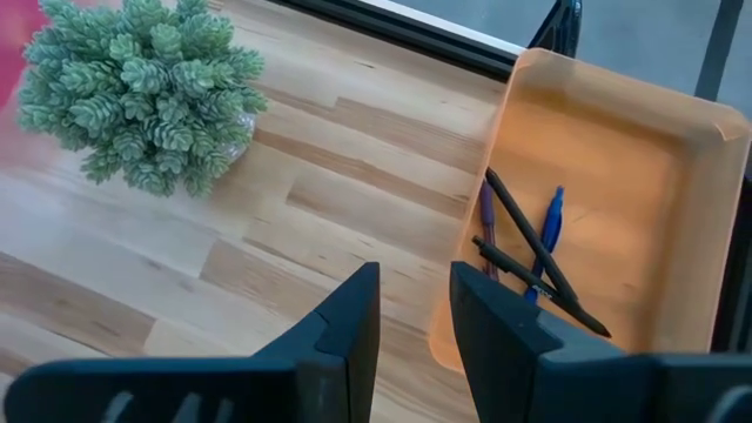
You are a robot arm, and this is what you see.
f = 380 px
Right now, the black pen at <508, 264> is 22 centimetres from the gripper tips.
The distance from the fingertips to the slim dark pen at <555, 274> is 25 centimetres.
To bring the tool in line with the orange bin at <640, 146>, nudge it right.
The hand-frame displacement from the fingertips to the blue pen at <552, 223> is 14 centimetres to the right, 7 centimetres down and 21 centimetres forward.
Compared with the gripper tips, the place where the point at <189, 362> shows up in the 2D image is lower.
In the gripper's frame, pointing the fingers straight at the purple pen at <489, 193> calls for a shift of 8 centimetres to the right and 5 centimetres down.
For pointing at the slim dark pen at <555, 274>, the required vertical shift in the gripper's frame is down.
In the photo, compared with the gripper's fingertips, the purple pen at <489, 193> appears higher.
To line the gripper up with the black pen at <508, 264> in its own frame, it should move 9 centimetres to the right and 9 centimetres down.
